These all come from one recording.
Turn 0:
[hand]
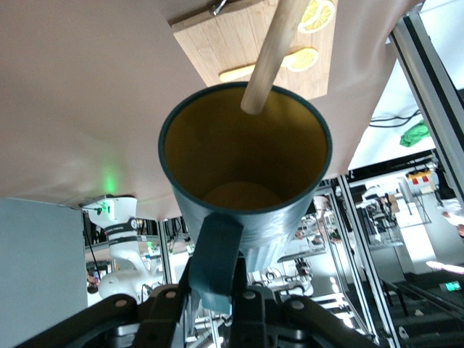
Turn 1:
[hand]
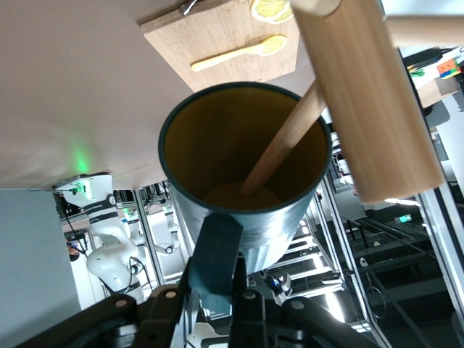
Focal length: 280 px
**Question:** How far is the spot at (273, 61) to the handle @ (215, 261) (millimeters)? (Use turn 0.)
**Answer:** I get 90 millimetres.

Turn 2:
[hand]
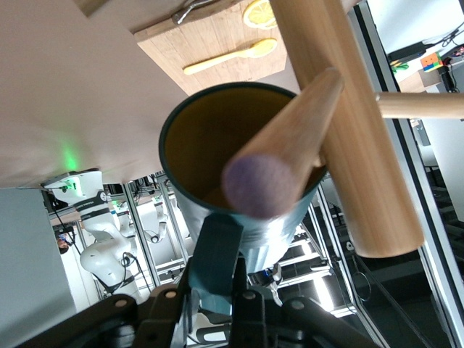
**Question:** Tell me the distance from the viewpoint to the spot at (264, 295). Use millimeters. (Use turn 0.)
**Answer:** I'd estimate 125 millimetres.

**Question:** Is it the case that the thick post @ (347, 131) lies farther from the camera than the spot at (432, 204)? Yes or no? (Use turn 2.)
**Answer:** No

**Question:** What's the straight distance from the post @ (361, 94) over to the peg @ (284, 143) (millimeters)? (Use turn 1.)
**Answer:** approx 48 millimetres

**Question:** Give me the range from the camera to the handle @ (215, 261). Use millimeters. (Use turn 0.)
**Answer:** 114 millimetres or so.

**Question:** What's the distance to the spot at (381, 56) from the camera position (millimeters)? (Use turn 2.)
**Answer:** Looks like 502 millimetres.

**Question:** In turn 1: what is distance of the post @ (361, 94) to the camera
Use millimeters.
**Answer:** The camera is 81 millimetres from the post @ (361, 94).

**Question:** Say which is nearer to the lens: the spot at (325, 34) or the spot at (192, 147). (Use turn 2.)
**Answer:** The spot at (325, 34) is the nearer one.

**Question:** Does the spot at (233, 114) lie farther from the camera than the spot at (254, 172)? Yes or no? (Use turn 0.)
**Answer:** No

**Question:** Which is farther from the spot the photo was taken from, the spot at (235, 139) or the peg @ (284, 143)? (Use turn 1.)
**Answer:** I'd go with the spot at (235, 139).

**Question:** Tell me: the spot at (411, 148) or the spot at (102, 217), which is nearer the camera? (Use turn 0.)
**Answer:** The spot at (102, 217) sits closer.

